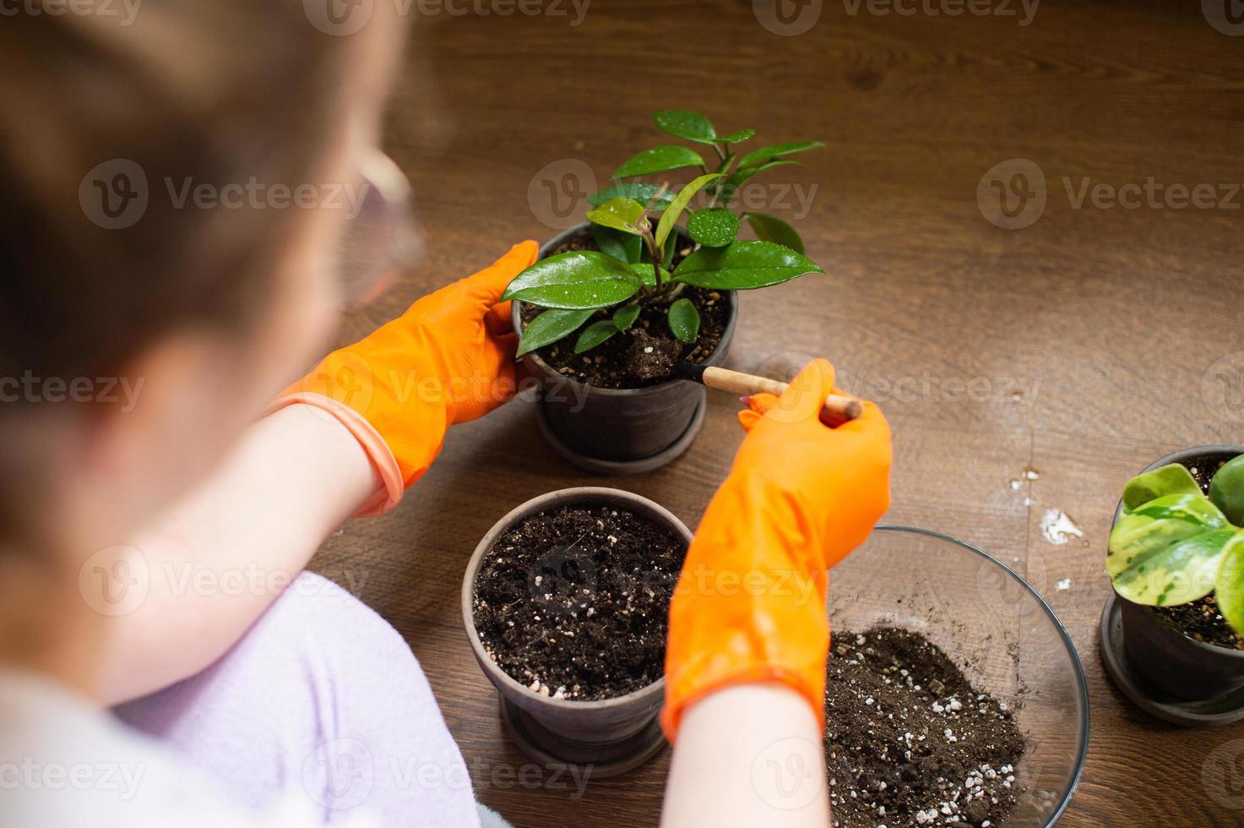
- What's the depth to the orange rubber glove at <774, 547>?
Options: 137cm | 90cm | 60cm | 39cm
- 60cm
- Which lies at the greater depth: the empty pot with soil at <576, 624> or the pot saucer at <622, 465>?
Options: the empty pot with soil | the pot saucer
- the pot saucer
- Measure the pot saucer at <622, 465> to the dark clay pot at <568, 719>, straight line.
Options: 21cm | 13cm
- 21cm
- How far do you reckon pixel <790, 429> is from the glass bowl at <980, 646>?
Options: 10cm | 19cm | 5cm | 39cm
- 19cm
